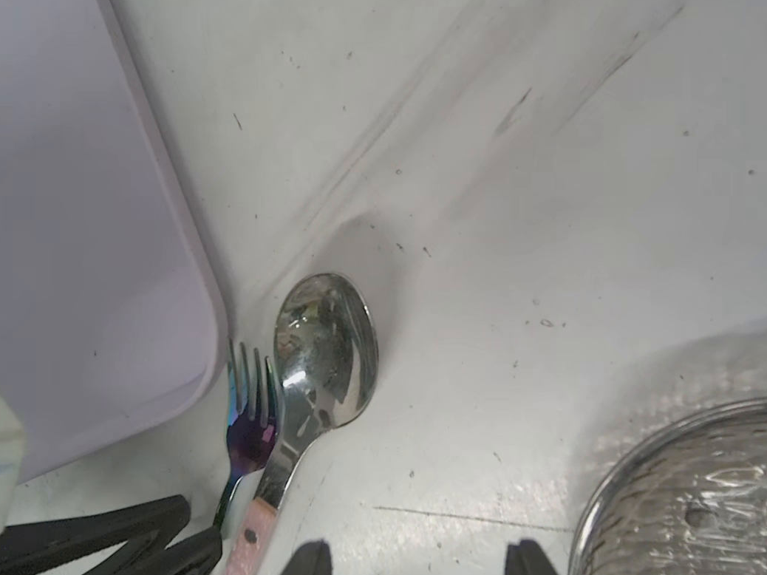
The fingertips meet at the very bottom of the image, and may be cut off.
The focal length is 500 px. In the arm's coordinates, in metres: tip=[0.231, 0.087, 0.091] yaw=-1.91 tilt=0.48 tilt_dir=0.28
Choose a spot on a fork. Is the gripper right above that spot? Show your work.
Fork: at (253, 412)
Where the gripper would land: (492, 428)
Error right in the image ≈ -0.085 m
Error up in the image ≈ 0.001 m
Image right, in the arm's axes = (cos(yaw), sin(yaw)) = (cos(-1.91), sin(-1.91)) = (-0.333, -0.943)
Image up, in the arm's axes = (-sin(yaw), cos(yaw)) = (0.943, -0.333)
Move = error right · image right + error up · image up = -0.085 · (-0.333, -0.943) + 0.001 · (0.943, -0.333) = (0.029, 0.080) m
New position = tip + move = (0.231, 0.087) + (0.029, 0.080) = (0.260, 0.167) m
Length of the move = √(0.029² + 0.080²) = 0.085 m
Lined up (within 0.02 m)? 0.085 ≥ 0.02, so no
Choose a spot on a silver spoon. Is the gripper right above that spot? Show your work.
Silver spoon: at (327, 344)
Where the gripper would land: (492, 428)
Error right in the image ≈ -0.051 m
Error up in the image ≈ 0.027 m
Image right, in the arm's axes = (cos(yaw), sin(yaw)) = (cos(-1.91), sin(-1.91)) = (-0.333, -0.943)
Image up, in the arm's axes = (-sin(yaw), cos(yaw)) = (0.943, -0.333)
Move = error right · image right + error up · image up = -0.051 · (-0.333, -0.943) + 0.027 · (0.943, -0.333) = (0.042, 0.039) m
New position = tip + move = (0.231, 0.087) + (0.042, 0.039) = (0.273, 0.126) m
Length of the move = √(0.042² + 0.039²) = 0.057 m
Lined up (within 0.02 m)? 0.057 ≥ 0.02, so no
